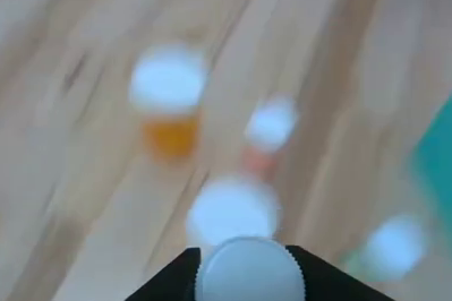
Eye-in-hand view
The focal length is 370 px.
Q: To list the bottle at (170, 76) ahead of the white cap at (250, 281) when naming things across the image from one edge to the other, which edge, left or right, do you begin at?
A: left
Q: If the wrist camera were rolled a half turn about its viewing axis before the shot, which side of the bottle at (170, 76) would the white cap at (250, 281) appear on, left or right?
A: left
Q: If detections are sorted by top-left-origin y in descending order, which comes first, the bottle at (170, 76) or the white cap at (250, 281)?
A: the white cap
